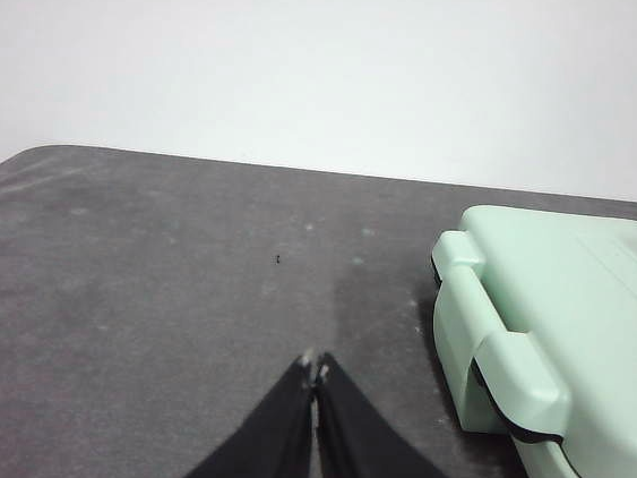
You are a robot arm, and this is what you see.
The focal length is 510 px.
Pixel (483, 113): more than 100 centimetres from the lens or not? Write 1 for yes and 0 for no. 0
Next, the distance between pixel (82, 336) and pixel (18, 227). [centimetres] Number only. 19.3
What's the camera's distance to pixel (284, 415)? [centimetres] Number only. 8.9
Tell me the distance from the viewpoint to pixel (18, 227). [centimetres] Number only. 47.6
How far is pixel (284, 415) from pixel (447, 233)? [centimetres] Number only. 30.4
